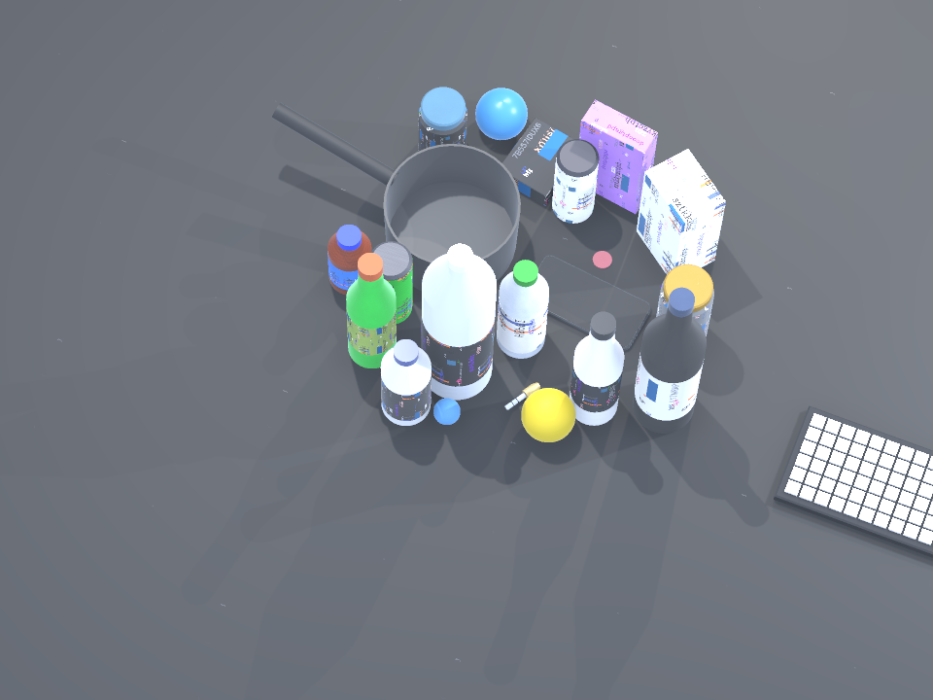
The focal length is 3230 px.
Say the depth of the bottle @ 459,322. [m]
3.78 metres.
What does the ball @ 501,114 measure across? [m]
0.07 metres.
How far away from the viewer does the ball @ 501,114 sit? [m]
4.08 metres.
